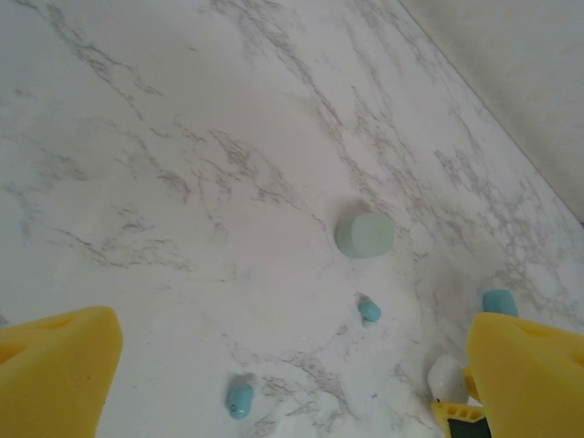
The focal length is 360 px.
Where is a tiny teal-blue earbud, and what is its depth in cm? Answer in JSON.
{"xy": [240, 396], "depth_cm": 24.1}
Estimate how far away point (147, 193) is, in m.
0.237
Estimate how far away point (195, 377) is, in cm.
23.5
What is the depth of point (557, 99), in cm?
56.9
